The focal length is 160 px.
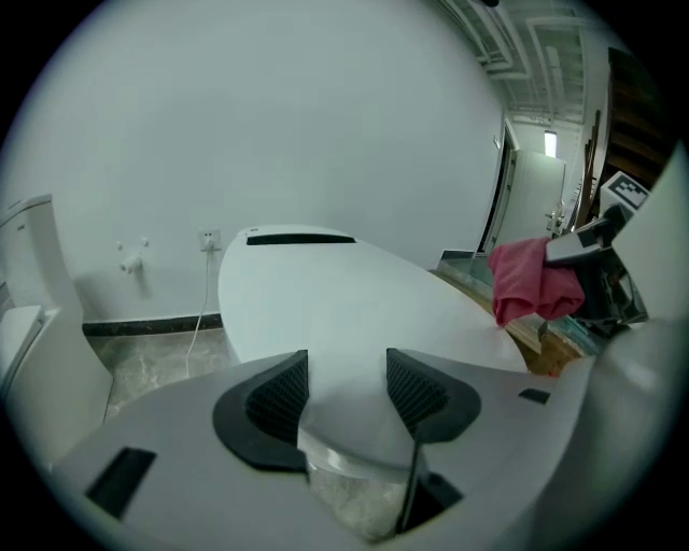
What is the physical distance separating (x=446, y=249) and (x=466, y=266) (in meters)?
0.339

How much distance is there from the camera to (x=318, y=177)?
60.6 centimetres

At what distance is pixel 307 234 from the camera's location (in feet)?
1.304

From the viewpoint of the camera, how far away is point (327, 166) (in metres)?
0.603

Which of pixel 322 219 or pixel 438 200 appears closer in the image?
pixel 322 219

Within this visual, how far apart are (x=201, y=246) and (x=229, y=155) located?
35.3cm

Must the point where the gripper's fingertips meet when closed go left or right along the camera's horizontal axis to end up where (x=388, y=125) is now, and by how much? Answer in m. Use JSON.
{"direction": "right", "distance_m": 0.204}

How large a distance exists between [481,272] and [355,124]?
1.651 meters

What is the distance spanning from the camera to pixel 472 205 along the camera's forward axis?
128.2cm

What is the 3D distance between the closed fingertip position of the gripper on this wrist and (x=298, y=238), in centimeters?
32.9

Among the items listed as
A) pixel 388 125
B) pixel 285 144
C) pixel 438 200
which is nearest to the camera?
pixel 285 144

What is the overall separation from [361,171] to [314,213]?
295mm

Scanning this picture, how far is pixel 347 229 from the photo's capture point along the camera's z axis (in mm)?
783

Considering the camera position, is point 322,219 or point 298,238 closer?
point 298,238

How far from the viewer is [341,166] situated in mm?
627

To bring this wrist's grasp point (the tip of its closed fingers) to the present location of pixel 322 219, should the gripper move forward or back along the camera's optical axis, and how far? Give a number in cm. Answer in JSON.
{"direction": "forward", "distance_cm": 58.9}

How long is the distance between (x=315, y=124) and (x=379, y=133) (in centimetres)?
31.6

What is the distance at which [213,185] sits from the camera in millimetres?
441

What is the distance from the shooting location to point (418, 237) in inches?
41.92

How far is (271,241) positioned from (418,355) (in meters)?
0.328

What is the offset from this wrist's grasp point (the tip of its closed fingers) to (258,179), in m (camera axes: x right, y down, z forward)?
(-0.325, -0.405, 0.398)

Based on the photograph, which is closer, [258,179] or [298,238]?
[298,238]

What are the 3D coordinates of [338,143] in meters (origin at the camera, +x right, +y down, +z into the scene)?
(-0.027, -0.549, 0.574)

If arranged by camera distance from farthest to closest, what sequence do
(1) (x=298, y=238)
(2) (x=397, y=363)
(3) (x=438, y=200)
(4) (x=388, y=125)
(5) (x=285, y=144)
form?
(3) (x=438, y=200) > (4) (x=388, y=125) > (5) (x=285, y=144) > (1) (x=298, y=238) > (2) (x=397, y=363)

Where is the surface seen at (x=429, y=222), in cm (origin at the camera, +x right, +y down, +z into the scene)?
(60.1, -37.4, 106.0)

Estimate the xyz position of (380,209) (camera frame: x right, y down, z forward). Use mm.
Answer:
(189, -347, 820)

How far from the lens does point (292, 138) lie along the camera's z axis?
1.610 feet
